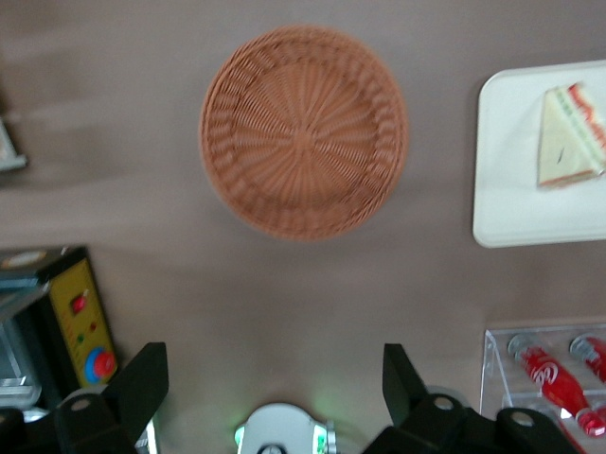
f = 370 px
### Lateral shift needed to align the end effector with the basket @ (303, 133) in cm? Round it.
right: 1

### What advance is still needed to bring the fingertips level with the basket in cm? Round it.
42

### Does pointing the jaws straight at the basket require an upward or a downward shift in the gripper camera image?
up

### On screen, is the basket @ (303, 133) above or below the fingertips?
above

